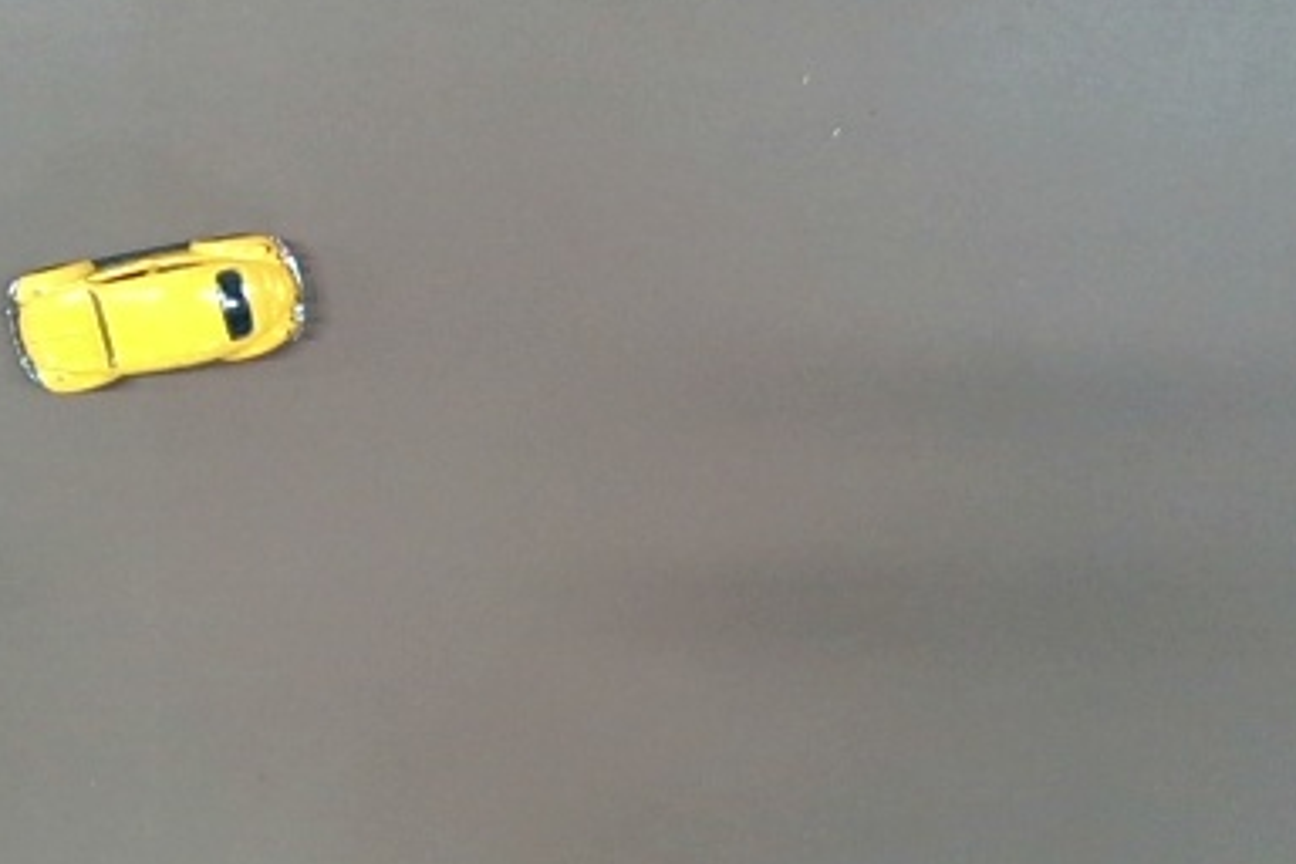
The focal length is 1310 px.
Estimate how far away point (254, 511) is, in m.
0.54
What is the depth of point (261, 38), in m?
0.48
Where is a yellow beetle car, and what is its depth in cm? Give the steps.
Position in the image: (197, 302)
Endpoints: (16, 338), (304, 282)
Size in pixels = √((304 − 16)² + (338 − 282)²) = 293 px
Real size ≈ 11.0 cm
Distance = focal length × real size ÷ size in pixels = 1310 × 11.0 ÷ 293 = 49.2 cm
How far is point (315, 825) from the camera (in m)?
0.58
